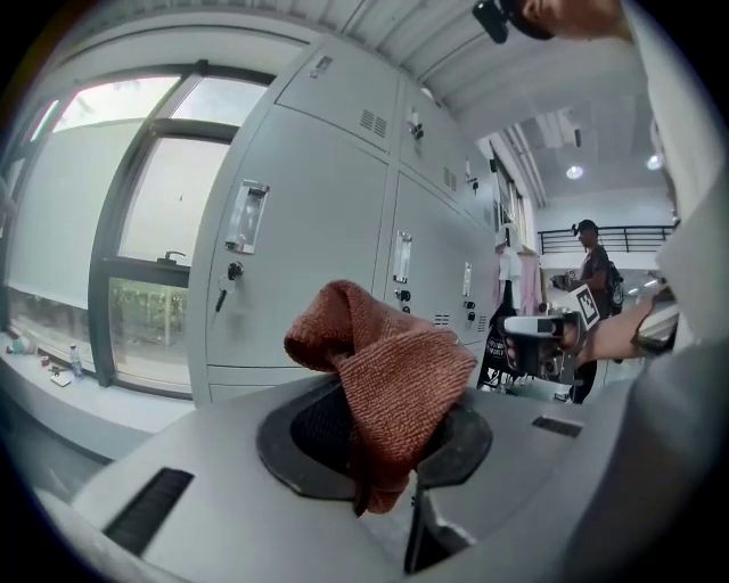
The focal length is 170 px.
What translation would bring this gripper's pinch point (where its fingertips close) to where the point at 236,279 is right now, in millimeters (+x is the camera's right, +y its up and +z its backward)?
(-190, 68, -96)

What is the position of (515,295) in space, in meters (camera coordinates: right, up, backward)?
(1.161, -0.042, -1.102)

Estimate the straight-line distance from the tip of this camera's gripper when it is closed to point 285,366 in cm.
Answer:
20.6

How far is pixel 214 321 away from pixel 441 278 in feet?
1.584

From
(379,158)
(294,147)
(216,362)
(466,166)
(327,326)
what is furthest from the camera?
(466,166)

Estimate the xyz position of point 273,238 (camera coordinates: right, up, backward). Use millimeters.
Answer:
(-137, 76, -230)

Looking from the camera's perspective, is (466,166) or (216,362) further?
(466,166)

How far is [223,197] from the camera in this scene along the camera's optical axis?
185 millimetres

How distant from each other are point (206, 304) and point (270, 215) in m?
0.156

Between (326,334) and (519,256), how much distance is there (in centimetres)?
168.6

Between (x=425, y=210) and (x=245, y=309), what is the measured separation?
43.0 centimetres

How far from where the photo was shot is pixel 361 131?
0.289 meters

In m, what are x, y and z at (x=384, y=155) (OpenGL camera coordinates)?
(0.039, 0.299, -0.323)

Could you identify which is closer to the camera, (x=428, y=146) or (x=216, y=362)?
(x=216, y=362)

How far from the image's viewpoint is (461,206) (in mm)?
490

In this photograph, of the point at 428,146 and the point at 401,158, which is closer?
the point at 401,158

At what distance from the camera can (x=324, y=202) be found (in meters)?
0.265

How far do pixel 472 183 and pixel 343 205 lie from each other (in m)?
0.574

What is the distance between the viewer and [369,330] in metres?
0.090

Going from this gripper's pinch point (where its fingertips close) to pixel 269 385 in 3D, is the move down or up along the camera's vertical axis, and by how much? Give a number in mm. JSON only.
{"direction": "down", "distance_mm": 99}

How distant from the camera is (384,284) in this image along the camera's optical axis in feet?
1.111

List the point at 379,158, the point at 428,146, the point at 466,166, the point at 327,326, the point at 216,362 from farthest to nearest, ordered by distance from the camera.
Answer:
the point at 466,166 > the point at 428,146 > the point at 379,158 > the point at 216,362 > the point at 327,326

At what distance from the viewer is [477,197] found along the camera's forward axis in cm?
56.0

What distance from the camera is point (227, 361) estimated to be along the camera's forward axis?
20.0cm

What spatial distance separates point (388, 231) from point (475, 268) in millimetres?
398

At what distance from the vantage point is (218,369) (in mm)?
192

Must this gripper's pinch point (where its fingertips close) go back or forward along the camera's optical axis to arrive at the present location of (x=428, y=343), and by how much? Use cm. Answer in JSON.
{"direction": "back", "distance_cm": 3.3}
